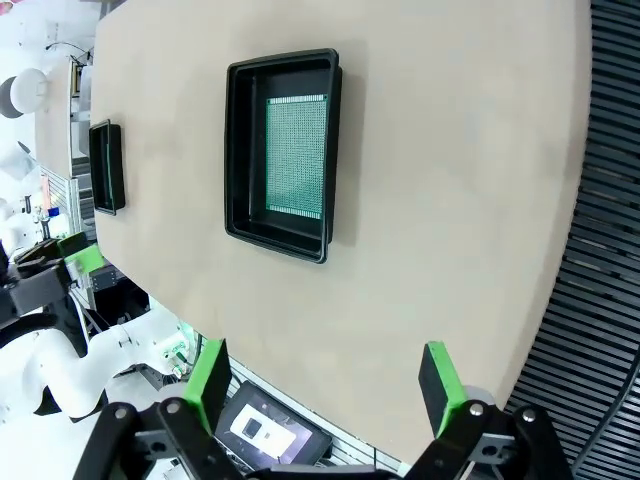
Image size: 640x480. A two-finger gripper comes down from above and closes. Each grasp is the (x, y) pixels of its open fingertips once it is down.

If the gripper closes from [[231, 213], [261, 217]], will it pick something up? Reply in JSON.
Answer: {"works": false, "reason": "off_balance"}

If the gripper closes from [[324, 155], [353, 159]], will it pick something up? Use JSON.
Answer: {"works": true}

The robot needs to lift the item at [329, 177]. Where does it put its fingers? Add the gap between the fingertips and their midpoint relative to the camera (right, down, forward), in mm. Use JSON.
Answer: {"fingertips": [[313, 164], [364, 177]], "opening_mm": 55, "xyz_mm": [17, -71, 314]}

